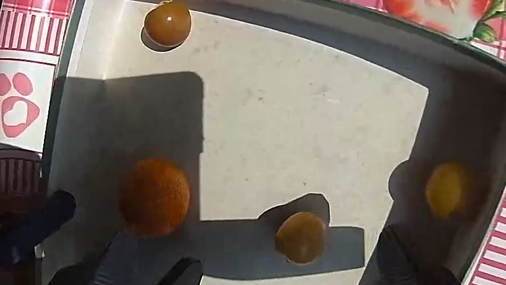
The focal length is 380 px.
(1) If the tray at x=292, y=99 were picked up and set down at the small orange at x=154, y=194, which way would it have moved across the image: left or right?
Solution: left
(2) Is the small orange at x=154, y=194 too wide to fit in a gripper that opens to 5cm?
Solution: No.
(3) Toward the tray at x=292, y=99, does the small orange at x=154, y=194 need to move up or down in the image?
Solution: up
